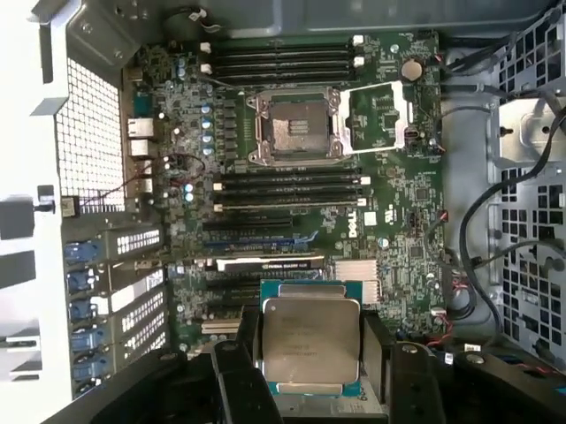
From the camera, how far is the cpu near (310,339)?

0.154 meters

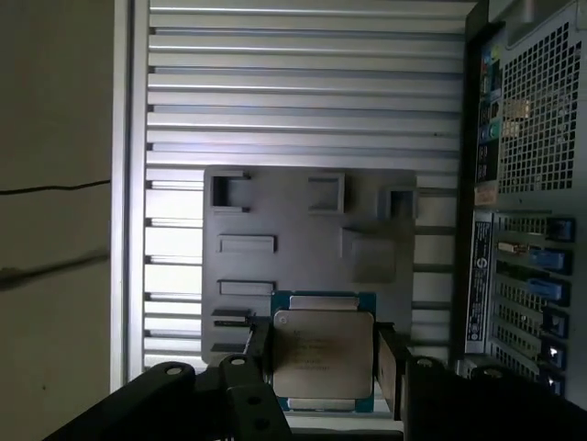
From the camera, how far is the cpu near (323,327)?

0.154 meters

